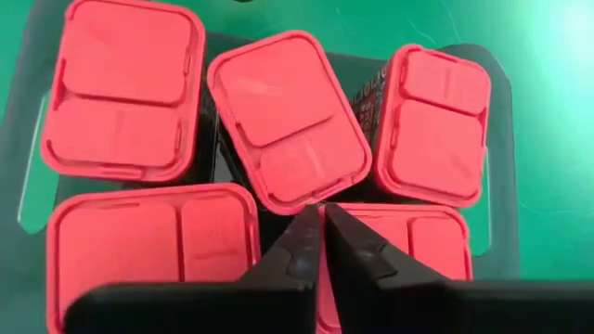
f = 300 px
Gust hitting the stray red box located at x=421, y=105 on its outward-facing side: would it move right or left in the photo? left
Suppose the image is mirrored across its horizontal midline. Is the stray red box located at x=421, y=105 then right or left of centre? right
